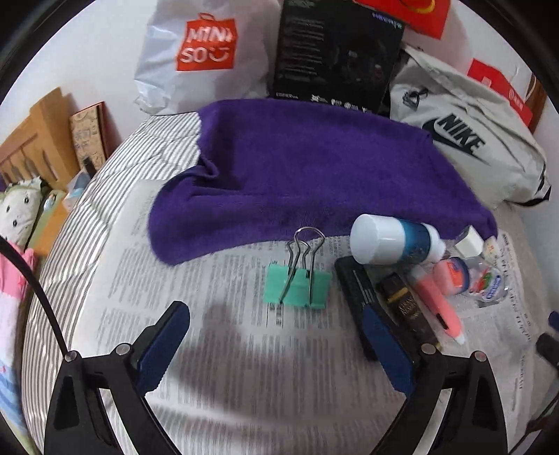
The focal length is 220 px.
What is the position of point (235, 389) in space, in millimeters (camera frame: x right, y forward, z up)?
(-24, 103, -85)

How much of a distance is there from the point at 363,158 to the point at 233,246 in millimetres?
199

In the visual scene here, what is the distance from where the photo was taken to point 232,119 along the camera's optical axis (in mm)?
239

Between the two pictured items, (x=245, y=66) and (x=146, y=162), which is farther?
(x=245, y=66)

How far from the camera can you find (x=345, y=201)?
0.490ft

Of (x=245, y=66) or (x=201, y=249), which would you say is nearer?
(x=201, y=249)

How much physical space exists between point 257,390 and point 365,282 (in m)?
0.10

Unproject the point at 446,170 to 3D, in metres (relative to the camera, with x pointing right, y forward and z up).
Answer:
(0.250, 0.228, 0.106)

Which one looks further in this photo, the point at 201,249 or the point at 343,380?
the point at 201,249

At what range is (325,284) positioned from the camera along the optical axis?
134 mm

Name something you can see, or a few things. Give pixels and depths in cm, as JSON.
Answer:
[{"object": "green binder clip", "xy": [297, 285], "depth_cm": 13.4}, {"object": "newspaper", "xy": [224, 353], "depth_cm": 11.6}]

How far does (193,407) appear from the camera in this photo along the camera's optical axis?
0.09 metres

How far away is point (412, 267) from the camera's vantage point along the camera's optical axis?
5.95 inches

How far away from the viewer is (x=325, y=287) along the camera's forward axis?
0.440 feet

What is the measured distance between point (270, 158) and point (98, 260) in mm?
199

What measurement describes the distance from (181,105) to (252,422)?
402 mm

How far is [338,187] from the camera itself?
20.3 cm

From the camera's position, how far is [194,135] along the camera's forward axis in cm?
25.3
